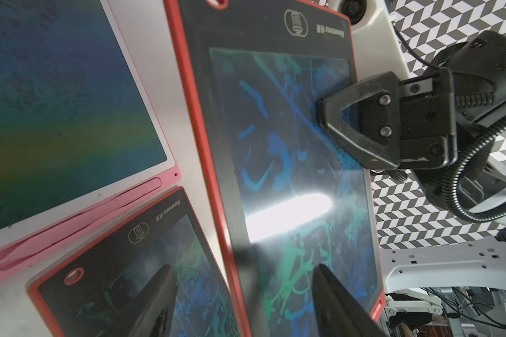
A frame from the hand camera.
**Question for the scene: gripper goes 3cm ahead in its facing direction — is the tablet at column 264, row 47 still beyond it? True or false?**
True.

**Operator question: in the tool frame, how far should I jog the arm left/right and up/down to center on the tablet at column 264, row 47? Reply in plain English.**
To line the gripper up with the tablet at column 264, row 47 in its own frame, it should move 0.6in to the right and 3.3in up.

